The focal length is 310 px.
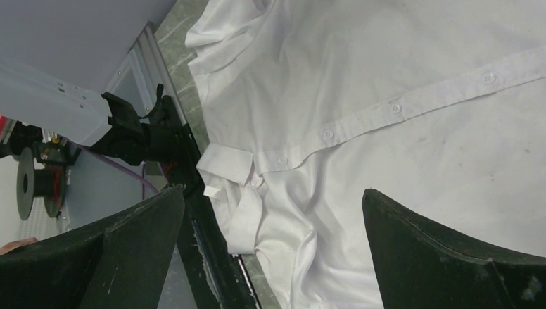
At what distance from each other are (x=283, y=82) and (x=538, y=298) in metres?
0.39

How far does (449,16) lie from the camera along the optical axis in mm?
303

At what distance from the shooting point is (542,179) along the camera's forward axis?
0.24 m

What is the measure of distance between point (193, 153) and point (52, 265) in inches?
18.34

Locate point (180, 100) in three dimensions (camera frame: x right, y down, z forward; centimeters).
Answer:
(-17.1, -10.0, 57.2)

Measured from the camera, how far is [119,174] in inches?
26.62

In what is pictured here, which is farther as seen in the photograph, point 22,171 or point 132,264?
point 22,171

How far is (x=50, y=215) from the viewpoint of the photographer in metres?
0.89

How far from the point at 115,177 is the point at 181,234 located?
0.27 m

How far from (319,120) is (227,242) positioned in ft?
0.70

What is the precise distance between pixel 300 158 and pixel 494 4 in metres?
0.25

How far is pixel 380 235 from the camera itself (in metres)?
0.12

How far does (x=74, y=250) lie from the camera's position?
7.4 cm

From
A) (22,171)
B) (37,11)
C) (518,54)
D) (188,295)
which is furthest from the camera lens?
(22,171)

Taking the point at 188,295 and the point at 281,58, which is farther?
the point at 188,295

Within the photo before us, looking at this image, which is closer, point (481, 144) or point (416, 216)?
point (416, 216)

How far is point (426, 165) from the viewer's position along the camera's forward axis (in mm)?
303

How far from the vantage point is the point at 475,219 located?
0.27 m

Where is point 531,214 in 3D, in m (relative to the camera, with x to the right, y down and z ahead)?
(0.218, 0.050, 0.246)

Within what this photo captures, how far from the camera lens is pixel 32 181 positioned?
0.81 metres

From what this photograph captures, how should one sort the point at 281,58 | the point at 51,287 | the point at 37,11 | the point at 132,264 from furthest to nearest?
the point at 37,11, the point at 281,58, the point at 132,264, the point at 51,287

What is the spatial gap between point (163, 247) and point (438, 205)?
26.6cm

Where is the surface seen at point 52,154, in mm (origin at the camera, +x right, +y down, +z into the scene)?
(-604, 0, 849)
